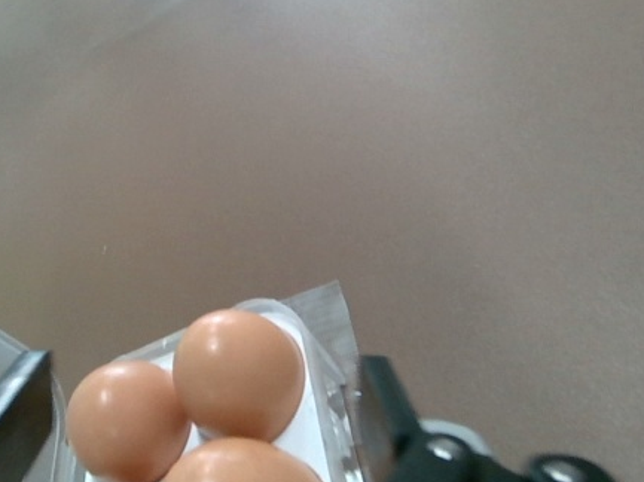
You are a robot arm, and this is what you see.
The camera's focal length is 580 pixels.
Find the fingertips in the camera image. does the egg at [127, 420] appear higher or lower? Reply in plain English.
The egg at [127, 420] is lower in the camera image.

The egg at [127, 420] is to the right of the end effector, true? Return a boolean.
false

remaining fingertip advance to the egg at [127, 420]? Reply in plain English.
Counting only the direction the gripper points, the egg at [127, 420] is ahead of the jaw tips by 0.5 in.

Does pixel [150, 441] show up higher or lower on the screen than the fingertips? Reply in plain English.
In the shot, pixel [150, 441] appears lower than the fingertips.

